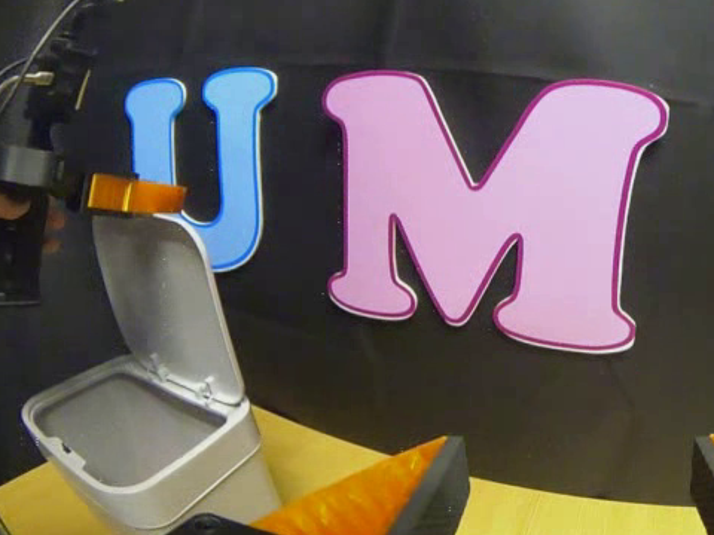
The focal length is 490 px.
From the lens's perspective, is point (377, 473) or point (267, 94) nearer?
point (377, 473)

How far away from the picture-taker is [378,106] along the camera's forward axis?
496 mm

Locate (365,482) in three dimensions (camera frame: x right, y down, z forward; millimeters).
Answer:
(-4, 68, 125)

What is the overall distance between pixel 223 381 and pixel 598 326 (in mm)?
395

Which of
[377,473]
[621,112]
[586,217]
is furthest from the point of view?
[586,217]

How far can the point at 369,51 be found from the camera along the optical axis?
0.487 meters

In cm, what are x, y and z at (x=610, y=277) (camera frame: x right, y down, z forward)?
(25.2, 1.3, 42.6)

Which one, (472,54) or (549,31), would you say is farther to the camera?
(472,54)

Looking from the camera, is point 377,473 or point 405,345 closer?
point 377,473

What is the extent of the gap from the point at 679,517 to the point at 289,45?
926 mm

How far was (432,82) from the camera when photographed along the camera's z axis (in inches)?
18.09

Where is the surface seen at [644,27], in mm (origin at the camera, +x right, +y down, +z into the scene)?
(245, -264, 332)

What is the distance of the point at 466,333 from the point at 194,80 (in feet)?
1.817

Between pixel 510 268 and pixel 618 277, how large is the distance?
114 millimetres

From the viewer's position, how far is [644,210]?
386 millimetres

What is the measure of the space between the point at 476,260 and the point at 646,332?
0.205 metres

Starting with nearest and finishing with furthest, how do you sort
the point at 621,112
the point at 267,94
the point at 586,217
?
the point at 621,112
the point at 586,217
the point at 267,94

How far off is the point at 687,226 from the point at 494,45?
28.7cm

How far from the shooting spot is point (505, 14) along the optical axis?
399 mm

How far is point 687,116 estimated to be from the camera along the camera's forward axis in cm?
33.7

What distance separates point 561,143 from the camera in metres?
0.406

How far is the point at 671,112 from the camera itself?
13.54 inches

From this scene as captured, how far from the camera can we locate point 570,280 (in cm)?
44.9
